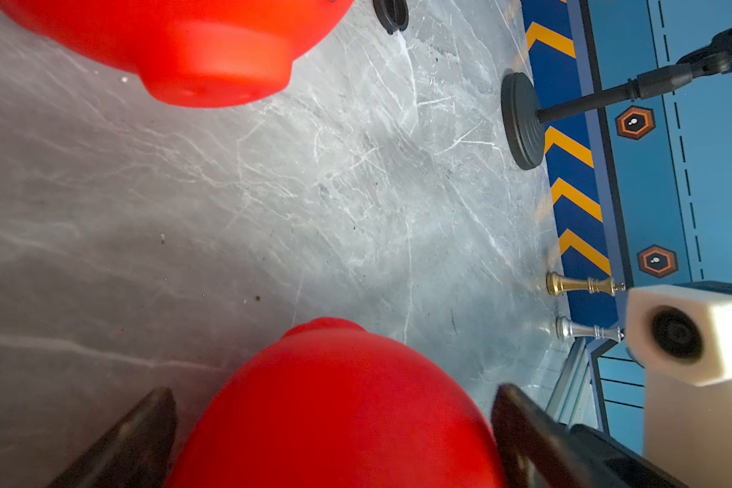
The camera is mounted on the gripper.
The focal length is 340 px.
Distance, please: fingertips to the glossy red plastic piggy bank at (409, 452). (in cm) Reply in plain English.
The separation between the fingertips and the glossy red plastic piggy bank at (409, 452) measures 3 centimetres.
